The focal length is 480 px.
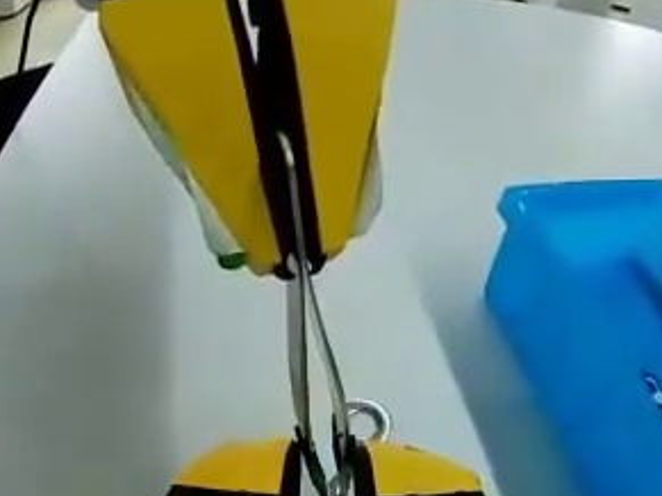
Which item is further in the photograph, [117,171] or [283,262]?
[117,171]

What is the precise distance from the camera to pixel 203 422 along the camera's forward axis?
15.6 cm

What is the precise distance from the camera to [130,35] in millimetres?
64

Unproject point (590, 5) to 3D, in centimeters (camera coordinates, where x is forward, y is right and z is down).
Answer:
(323.4, 218.0, -200.3)

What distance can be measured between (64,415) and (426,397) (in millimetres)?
133

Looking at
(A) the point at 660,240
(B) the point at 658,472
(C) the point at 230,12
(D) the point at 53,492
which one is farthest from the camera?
(A) the point at 660,240

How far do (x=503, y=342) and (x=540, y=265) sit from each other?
45mm

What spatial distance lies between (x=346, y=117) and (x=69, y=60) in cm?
43.4

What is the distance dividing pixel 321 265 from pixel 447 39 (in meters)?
0.481

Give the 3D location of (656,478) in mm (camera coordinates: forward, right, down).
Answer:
(104, 93, 68)

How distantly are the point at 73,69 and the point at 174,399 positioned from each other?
0.347 metres

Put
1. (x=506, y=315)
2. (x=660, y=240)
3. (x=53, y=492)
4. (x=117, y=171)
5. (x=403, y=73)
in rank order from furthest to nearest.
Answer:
(x=403, y=73)
(x=117, y=171)
(x=660, y=240)
(x=506, y=315)
(x=53, y=492)

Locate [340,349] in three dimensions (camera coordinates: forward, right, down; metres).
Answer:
(0.183, 0.003, 0.039)

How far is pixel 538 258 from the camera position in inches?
6.27

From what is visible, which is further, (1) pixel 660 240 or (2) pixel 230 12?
(1) pixel 660 240

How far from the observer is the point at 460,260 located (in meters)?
0.224

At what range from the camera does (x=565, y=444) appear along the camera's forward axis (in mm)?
150

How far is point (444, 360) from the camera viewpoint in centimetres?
18.2

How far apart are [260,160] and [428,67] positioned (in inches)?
15.02

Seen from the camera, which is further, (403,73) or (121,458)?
(403,73)

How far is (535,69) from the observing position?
0.439 m

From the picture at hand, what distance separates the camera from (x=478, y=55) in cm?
44.8

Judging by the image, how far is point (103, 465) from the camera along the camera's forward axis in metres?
0.137
